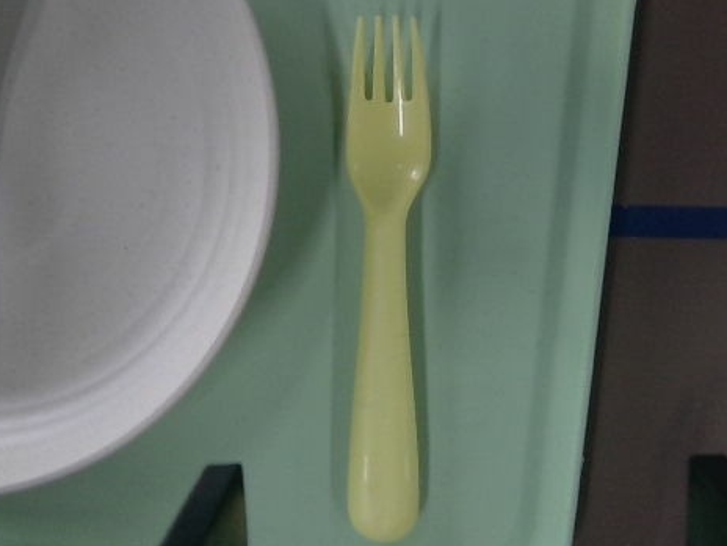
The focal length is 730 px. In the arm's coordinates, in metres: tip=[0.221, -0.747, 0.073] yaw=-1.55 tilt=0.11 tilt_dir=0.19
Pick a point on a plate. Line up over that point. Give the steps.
Plate: at (113, 157)
Where the gripper would land: (452, 400)
Gap right in the picture ≈ -0.100 m
Gap up in the picture ≈ 0.077 m
Picture right, in the arm's axes = (cos(yaw), sin(yaw)) = (cos(-1.55), sin(-1.55)) = (0.021, -1.000)
Picture up, in the arm's axes = (-sin(yaw), cos(yaw)) = (1.000, 0.021)
Move = gap right · picture right + gap up · picture up = -0.100 · (0.021, -1.000) + 0.077 · (1.000, 0.021) = (0.075, 0.102) m
New position = tip + move = (0.221, -0.747) + (0.075, 0.102) = (0.296, -0.645) m
Length of the move = √(0.075² + 0.102²) = 0.127 m
Already lined up (within 0.02 m)? 0.127 ≥ 0.02, so no
